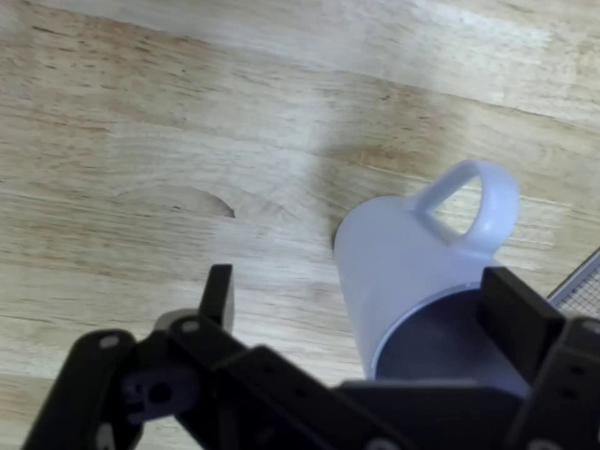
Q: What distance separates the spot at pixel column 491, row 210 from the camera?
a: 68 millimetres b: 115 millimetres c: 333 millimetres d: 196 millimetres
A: d: 196 millimetres
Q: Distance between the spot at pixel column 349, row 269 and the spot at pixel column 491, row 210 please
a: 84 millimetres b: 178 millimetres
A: a: 84 millimetres
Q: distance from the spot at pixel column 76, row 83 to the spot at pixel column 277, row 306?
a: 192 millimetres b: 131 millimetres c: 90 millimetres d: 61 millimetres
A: a: 192 millimetres
